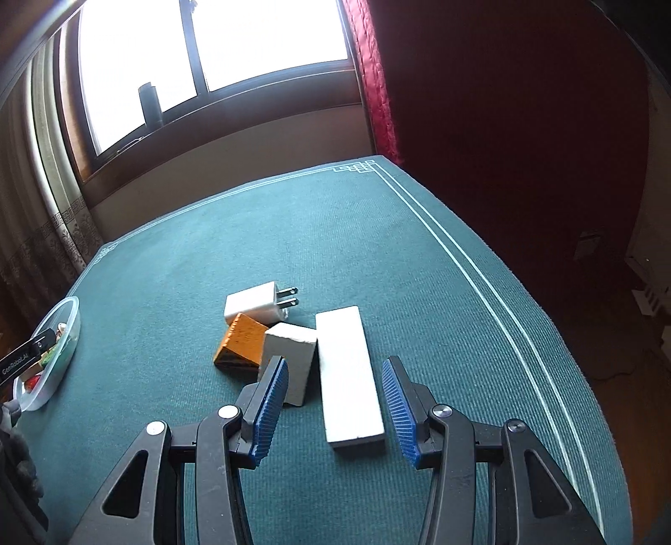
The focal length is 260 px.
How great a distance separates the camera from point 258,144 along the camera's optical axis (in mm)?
619

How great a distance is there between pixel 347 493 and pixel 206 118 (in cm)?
83.5

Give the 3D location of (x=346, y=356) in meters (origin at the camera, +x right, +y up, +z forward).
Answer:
(0.006, -0.036, 0.150)

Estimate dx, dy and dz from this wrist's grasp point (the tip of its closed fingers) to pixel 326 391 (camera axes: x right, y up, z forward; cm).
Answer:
(-0.7, -1.7, 0.6)

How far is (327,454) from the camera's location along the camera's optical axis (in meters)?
0.122

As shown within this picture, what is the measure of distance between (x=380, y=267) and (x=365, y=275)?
1.6 cm

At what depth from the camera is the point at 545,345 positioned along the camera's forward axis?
0.450ft

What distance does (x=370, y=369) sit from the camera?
0.141 metres

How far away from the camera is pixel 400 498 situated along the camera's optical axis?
0.320 feet

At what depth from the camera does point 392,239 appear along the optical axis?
25.6 cm

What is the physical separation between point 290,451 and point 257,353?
0.068 m

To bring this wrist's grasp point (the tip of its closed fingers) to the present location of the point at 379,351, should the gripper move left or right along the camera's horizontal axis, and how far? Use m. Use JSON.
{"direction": "right", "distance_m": 0.027}

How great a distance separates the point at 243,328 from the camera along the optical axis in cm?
16.6

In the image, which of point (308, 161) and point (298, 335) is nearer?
point (298, 335)

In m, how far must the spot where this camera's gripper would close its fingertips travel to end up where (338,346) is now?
0.027

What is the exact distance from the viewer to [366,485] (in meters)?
0.106

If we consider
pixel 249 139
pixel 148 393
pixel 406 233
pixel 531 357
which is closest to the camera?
pixel 531 357

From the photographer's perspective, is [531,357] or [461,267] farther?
[461,267]

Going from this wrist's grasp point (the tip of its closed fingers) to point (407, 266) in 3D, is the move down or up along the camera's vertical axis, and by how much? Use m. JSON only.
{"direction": "up", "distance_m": 0.062}

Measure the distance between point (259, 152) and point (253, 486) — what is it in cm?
75.5

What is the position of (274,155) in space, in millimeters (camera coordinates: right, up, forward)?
(-179, 399, 647)

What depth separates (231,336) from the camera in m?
0.157

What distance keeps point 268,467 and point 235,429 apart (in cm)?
7.3

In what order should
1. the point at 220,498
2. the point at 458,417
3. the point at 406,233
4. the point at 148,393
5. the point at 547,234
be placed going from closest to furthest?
the point at 220,498
the point at 458,417
the point at 148,393
the point at 406,233
the point at 547,234

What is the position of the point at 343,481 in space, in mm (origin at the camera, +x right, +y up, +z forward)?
(4, -98, 109)

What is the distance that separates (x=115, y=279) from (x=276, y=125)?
0.563 metres
